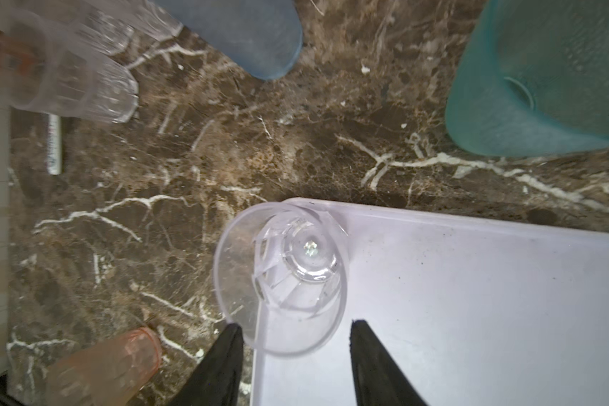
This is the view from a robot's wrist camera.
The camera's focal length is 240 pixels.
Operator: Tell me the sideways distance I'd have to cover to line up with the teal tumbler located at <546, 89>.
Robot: Right 16.6 cm.
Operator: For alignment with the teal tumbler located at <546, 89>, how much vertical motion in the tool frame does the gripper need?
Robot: Up 7.6 cm.
